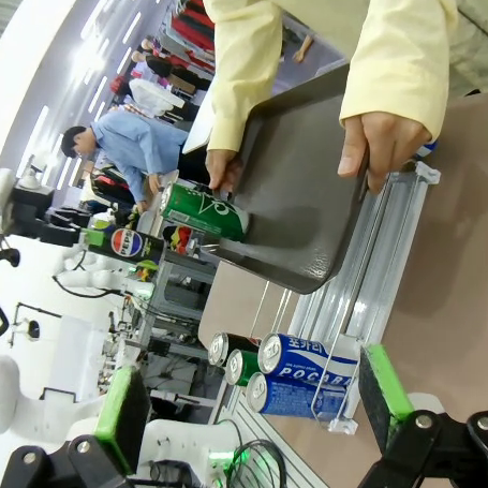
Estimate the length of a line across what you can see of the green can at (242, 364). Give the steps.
True size ≈ 5.0 cm
Edge pixels: (239, 386), (245, 352)
Apparent size = √((245 − 239)² + (386 − 352)²) = 35 px
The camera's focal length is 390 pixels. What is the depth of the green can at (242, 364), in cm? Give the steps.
Distance from the camera = focal length × true size / apparent size = 390 × 5.0 / 35 = 55.7 cm
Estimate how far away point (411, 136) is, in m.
0.342
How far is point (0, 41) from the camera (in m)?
2.697
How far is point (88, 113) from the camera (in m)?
3.568
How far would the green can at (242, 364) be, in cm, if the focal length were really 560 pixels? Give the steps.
Distance from the camera = focal length × true size / apparent size = 560 × 5.0 / 35 = 80.0 cm
